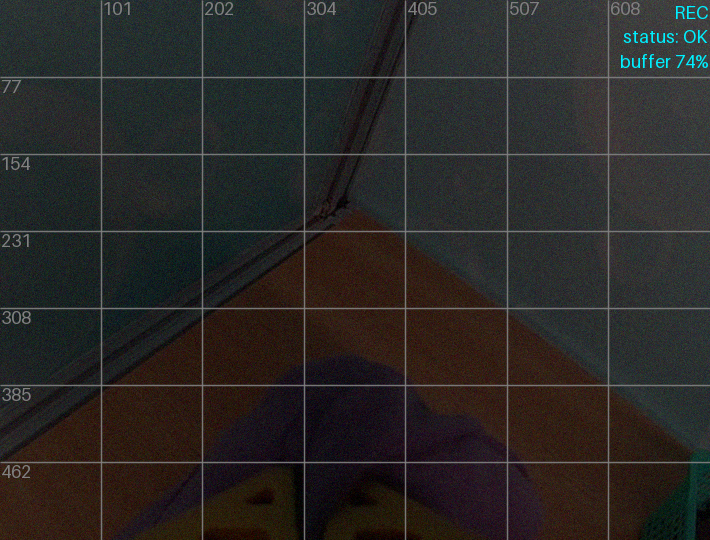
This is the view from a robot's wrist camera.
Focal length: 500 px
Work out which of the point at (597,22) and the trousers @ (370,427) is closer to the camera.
trousers @ (370,427)
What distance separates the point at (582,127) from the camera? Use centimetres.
51.3
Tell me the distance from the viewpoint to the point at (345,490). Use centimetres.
7.7
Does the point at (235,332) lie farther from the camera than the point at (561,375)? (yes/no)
No
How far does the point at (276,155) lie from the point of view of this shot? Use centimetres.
53.1
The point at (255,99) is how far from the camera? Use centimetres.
43.7
